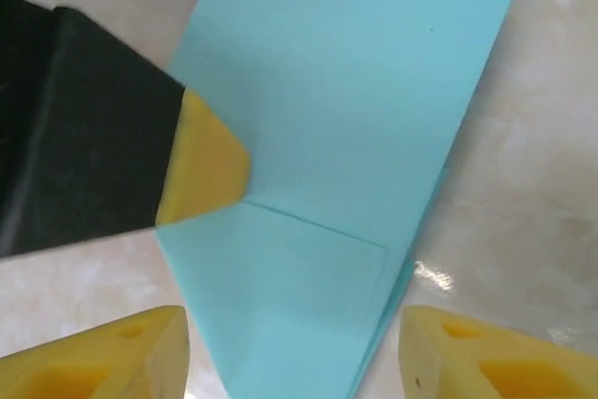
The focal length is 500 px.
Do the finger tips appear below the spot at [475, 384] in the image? no
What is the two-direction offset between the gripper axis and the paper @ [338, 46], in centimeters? right: 1.8 centimeters and up: 2.1 centimeters
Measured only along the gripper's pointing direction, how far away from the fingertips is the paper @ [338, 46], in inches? 4.8 inches
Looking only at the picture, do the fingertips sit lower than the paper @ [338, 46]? yes
